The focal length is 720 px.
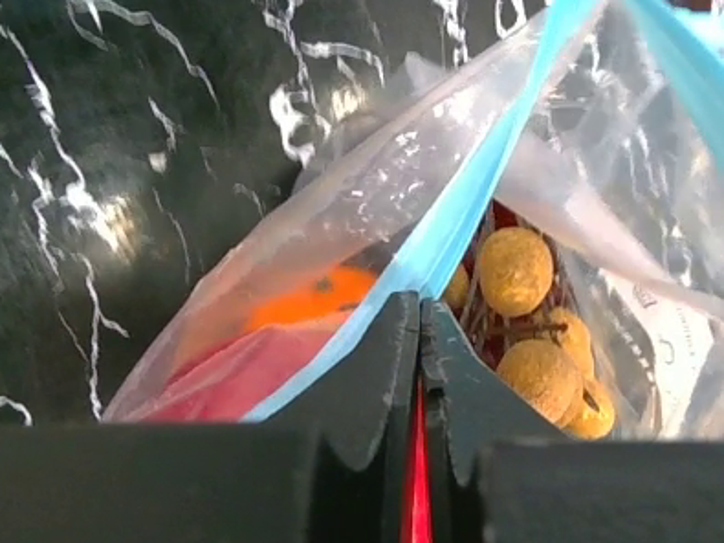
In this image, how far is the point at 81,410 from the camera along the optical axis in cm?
26.8

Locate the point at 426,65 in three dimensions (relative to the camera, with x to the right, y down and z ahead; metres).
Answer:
(0.030, -0.097, 0.331)

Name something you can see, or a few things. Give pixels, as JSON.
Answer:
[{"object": "red apple", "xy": [217, 371]}, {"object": "zipper", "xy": [721, 147]}]

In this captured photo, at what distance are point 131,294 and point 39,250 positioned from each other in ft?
0.114

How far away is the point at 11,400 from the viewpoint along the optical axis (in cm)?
25.8

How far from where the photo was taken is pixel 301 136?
303 millimetres

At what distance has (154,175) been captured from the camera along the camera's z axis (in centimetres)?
27.7

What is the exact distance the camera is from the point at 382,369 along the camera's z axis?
0.105 metres

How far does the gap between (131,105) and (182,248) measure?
5.7cm

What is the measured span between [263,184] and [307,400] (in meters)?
0.212

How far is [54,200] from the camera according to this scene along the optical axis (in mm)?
261

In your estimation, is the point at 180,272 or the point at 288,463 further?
the point at 180,272

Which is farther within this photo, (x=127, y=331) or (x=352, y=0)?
(x=352, y=0)

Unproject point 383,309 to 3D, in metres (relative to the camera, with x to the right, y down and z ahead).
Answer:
(0.004, 0.007, 0.137)

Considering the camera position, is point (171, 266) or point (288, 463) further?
point (171, 266)

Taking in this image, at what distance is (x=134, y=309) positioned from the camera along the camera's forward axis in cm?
27.5

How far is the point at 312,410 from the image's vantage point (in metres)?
0.090

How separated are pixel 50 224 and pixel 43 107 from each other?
4.1 centimetres
